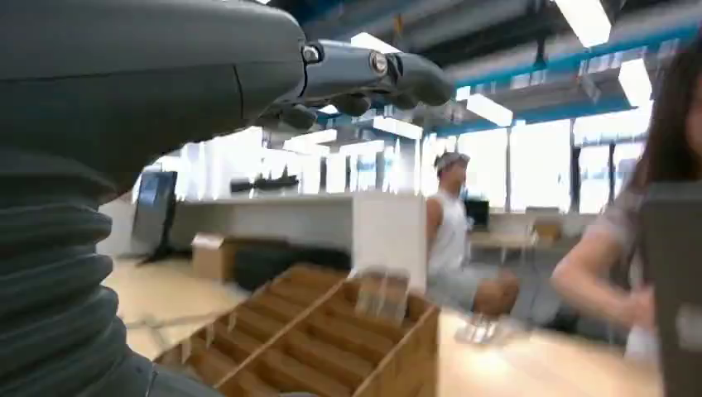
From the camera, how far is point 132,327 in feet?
1.957

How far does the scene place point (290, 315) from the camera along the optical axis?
35.3 centimetres

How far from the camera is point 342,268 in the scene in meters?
0.753

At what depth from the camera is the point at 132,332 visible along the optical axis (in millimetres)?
578
